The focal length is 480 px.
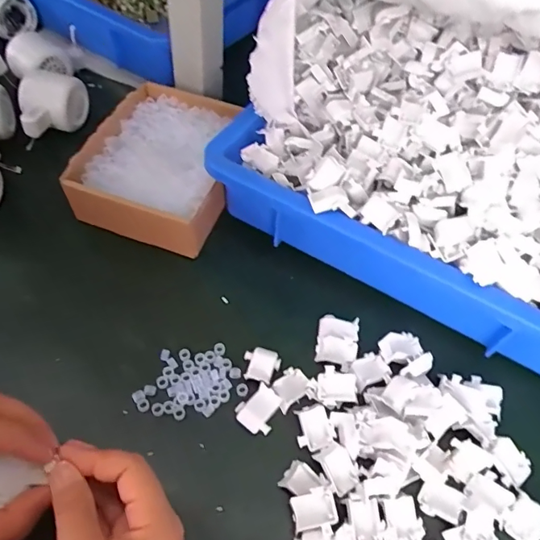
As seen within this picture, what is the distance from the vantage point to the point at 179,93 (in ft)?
1.66

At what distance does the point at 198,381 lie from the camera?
38.4cm

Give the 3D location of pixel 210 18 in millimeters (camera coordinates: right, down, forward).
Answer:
(-59, -248, 475)

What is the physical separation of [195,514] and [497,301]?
0.871ft

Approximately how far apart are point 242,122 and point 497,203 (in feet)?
0.75

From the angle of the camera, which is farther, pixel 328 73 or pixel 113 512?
pixel 328 73

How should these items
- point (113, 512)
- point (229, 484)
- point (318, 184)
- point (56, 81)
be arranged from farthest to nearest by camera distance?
point (56, 81), point (318, 184), point (229, 484), point (113, 512)

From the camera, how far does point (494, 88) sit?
16.02 inches

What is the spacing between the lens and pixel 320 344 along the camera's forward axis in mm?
407

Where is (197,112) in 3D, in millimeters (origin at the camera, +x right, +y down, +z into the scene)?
(-77, -167, 510)

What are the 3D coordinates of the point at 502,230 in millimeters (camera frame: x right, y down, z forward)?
(174, -30, 360)

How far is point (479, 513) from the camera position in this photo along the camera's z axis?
33.0cm

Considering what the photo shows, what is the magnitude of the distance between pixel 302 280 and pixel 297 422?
0.449 feet

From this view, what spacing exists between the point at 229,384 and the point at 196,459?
2.40 inches

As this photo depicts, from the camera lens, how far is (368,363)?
1.309 feet

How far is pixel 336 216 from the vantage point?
38.7cm

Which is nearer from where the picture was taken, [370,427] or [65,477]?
[65,477]

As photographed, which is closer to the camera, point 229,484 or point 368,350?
point 229,484

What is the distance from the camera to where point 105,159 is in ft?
1.53

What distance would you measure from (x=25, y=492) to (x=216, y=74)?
45.5 cm

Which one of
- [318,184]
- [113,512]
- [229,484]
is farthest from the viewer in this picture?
[318,184]

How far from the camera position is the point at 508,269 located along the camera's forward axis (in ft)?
1.20

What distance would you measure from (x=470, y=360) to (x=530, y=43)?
0.876 feet
